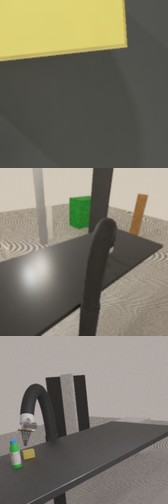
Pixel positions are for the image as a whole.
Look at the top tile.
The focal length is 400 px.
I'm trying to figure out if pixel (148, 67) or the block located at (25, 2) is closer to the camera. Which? the block located at (25, 2)
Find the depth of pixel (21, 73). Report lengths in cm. 15.5 cm
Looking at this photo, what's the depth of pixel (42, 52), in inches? 4.5 in
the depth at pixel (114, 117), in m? 0.170 m
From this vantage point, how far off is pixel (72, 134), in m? 0.164 m
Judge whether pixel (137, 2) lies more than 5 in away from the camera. yes
